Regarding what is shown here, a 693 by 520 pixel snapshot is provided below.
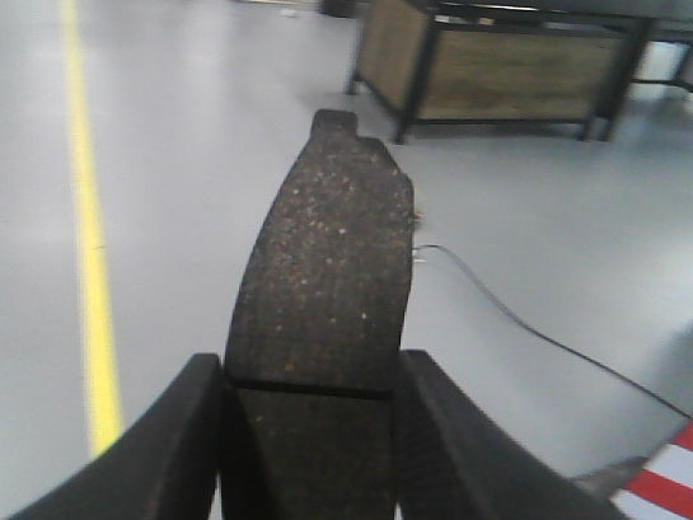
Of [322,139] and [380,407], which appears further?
[322,139]

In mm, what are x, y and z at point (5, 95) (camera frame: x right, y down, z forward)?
(-1442, -695, 2572)

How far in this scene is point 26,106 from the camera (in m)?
2.52

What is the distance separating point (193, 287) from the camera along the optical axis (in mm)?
1739

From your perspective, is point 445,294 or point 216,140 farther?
point 216,140

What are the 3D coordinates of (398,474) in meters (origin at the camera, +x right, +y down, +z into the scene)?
(0.010, 0.040, 0.120)

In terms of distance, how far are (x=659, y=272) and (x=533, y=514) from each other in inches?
95.91

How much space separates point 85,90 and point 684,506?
8.783 feet

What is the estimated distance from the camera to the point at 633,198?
108.32 inches

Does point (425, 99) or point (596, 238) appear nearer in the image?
point (596, 238)

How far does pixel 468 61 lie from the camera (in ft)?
8.92

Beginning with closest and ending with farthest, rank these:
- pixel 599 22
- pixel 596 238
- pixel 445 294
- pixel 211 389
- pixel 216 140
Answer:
pixel 211 389 → pixel 445 294 → pixel 596 238 → pixel 216 140 → pixel 599 22

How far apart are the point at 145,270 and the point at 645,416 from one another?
4.510 feet

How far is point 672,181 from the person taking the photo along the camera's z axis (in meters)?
2.98

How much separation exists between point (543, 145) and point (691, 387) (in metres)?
1.61

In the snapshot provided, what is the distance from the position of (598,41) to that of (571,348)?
1738mm

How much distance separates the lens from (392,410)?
0.13 metres

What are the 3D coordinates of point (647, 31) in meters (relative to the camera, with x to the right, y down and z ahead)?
(1.406, -1.074, 3.007)

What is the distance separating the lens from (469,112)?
9.491 ft

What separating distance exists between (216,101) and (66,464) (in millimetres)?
2052

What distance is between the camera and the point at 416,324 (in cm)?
178.0

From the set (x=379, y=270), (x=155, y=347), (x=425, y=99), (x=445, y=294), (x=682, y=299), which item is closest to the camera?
(x=379, y=270)

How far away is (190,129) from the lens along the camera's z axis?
8.540 ft
